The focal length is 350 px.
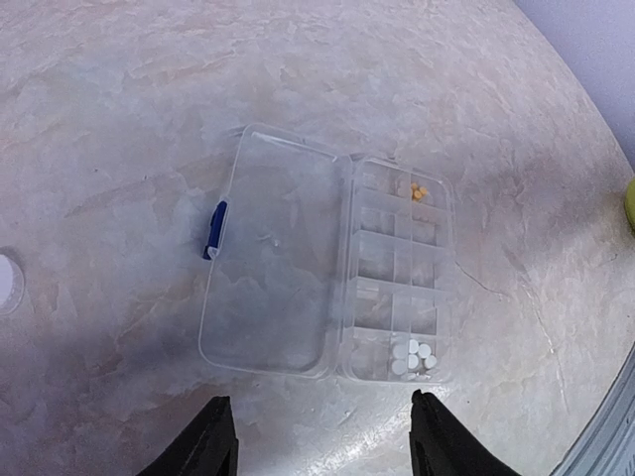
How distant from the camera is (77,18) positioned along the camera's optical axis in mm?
196

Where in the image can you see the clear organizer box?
(392, 262)

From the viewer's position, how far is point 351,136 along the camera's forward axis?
8.89 inches

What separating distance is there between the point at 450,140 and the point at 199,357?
23.3cm

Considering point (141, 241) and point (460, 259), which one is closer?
point (141, 241)

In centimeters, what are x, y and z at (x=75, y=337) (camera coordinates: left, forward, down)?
(11.7, 13.7, 4.8)

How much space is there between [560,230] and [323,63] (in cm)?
25.1

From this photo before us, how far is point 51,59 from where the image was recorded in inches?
7.02

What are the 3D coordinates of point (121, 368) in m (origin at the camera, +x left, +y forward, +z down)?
(0.093, 0.140, 0.061)

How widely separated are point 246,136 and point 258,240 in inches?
2.62

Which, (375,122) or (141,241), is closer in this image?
(141,241)

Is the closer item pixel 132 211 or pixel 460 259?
pixel 132 211

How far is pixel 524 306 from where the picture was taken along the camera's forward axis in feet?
0.734

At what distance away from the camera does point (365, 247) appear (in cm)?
20.0

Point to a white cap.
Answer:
[5,283]

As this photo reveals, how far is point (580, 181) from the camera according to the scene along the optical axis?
31.3 centimetres

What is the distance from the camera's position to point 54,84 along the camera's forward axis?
17.4 cm

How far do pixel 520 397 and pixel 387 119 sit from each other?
0.220 m

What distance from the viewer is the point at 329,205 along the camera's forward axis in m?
0.202
